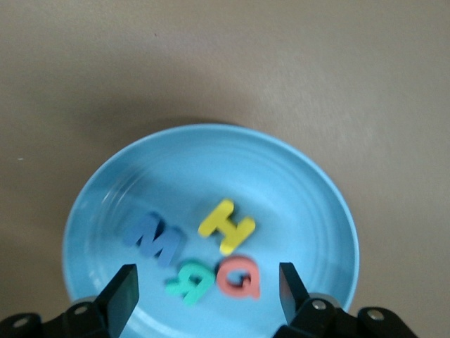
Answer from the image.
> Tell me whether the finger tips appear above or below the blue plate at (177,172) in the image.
below
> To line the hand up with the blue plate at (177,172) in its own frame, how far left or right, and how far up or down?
22 mm to the left, then 55 mm up
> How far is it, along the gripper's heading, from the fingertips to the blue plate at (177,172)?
27 mm
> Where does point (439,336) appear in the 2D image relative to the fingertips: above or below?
below
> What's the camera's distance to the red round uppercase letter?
199 mm
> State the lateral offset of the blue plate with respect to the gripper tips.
22 mm to the left
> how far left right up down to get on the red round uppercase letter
28 mm to the right, then 31 mm down
